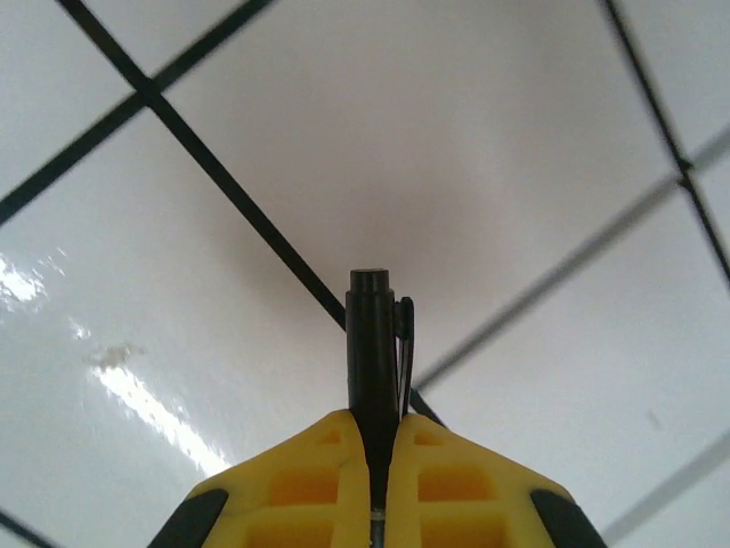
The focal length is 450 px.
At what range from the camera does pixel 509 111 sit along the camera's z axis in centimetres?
11.3

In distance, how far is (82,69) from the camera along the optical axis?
0.306ft

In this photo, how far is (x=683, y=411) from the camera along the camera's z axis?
0.15 m

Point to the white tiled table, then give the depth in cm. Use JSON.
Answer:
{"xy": [536, 171], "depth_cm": 11.9}

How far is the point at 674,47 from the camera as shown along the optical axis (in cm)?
11.7

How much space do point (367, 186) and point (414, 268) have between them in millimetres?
25

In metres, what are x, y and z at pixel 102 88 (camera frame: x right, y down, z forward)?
(-0.055, -0.040, 0.095)

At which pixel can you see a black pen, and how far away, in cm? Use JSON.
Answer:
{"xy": [368, 331], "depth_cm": 8.7}

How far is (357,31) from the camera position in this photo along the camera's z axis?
0.332 feet

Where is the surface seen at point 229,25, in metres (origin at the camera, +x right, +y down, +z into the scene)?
(-0.029, -0.054, 0.096)

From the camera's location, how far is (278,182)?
0.11m

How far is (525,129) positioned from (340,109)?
0.05 m

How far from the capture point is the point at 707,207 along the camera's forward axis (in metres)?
0.13

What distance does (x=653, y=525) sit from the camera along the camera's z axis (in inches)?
6.50

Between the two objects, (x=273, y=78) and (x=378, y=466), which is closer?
(x=378, y=466)

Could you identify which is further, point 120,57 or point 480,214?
point 480,214

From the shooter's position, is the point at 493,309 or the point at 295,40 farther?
the point at 493,309

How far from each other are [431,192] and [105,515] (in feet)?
0.40
